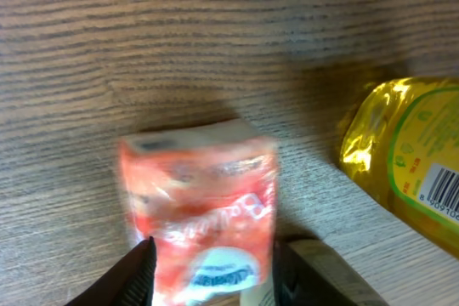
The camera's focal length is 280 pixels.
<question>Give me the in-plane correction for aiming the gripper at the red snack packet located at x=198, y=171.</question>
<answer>Move 0.2 inches to the left and 0.9 inches up.</answer>
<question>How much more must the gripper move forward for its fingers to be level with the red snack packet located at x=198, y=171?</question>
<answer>I'd say 0.7 inches.</answer>
